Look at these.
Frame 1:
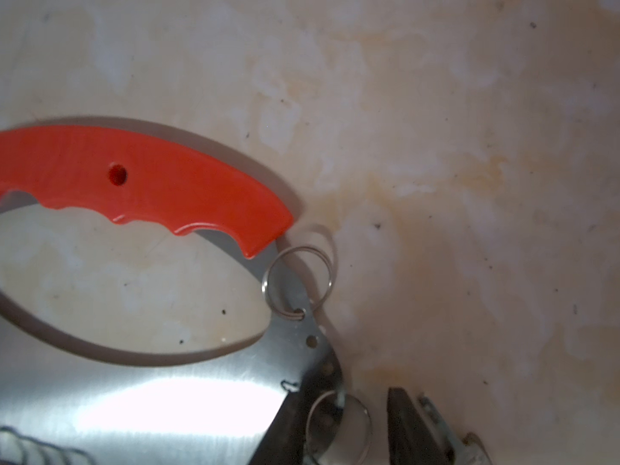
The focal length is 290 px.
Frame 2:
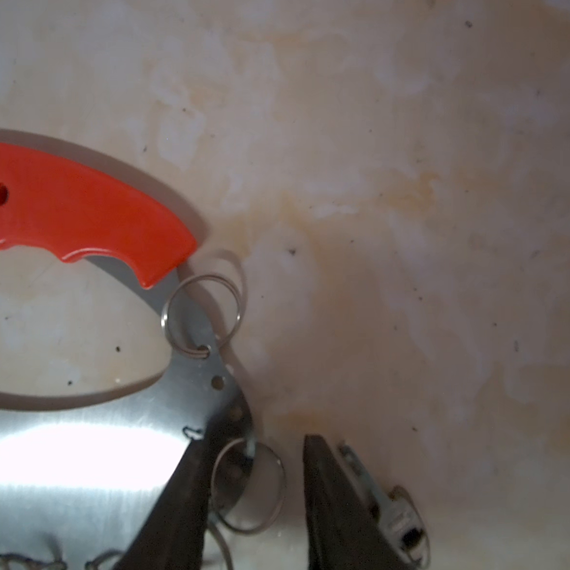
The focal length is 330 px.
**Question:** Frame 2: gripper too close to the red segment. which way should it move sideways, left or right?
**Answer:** right

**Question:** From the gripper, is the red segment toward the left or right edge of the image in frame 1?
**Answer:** left

